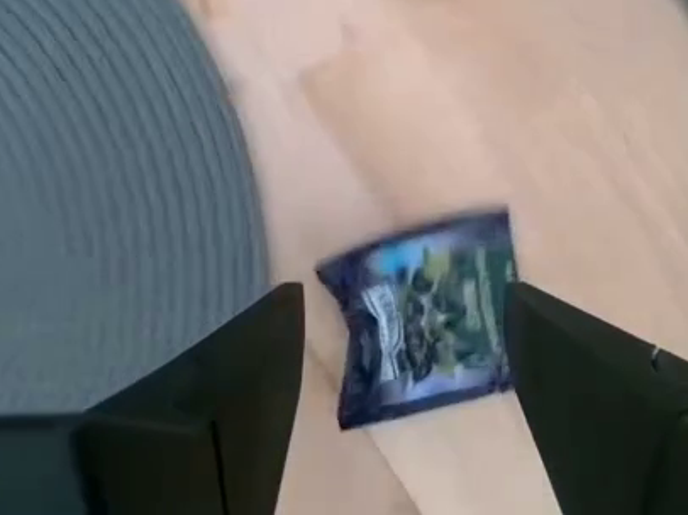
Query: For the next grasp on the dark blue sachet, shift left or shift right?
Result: right
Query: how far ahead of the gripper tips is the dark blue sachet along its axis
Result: 6.5 centimeters
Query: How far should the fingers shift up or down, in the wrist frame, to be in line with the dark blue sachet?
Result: down by 4.7 centimeters
